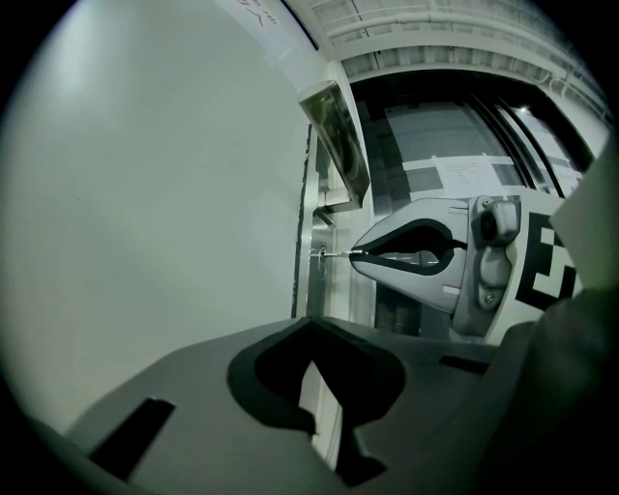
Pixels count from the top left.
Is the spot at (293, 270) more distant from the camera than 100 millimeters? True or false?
True

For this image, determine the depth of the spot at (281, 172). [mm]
I'd say 129 millimeters.

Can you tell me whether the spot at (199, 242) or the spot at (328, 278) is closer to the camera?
Pretty sure it's the spot at (199, 242).

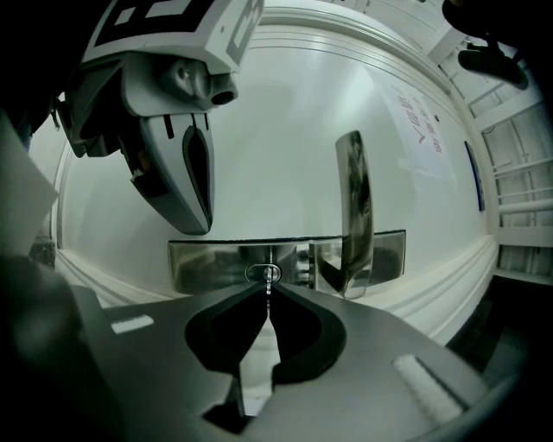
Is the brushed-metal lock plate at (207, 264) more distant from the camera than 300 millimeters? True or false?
False

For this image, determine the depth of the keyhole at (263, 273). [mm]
I'd say 131 millimeters.

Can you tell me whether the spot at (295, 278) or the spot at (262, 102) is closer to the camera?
Pretty sure it's the spot at (295, 278).

